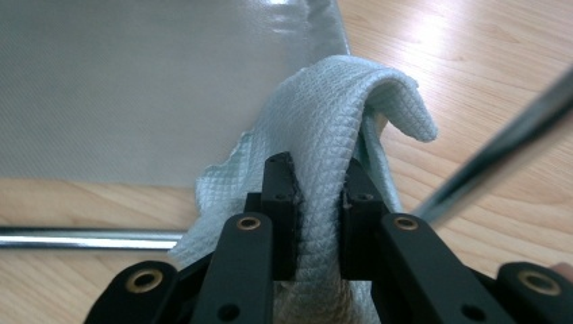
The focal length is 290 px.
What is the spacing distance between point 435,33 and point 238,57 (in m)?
0.165

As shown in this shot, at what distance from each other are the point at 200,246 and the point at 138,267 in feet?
0.089

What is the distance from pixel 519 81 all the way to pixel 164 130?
0.807ft

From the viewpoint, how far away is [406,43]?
21.8cm

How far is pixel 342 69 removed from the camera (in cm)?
9.9

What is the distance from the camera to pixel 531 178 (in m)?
0.161

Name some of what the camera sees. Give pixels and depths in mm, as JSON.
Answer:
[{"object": "pale blue cloth", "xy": [338, 115], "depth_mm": 88}]

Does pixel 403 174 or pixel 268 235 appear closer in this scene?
pixel 268 235

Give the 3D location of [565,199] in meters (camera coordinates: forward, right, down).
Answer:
(0.156, 0.150, 0.020)

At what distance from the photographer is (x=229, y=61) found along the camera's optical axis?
6.90 inches

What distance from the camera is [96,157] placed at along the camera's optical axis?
0.127m

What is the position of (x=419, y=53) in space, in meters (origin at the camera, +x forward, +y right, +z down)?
(0.214, 0.098, -0.079)

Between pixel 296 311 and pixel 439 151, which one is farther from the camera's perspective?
pixel 439 151

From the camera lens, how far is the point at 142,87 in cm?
15.3

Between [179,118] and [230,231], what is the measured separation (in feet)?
0.315

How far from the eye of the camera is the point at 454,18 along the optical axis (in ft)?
0.838

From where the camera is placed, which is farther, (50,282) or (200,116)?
(200,116)

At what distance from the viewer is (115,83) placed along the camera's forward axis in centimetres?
15.2
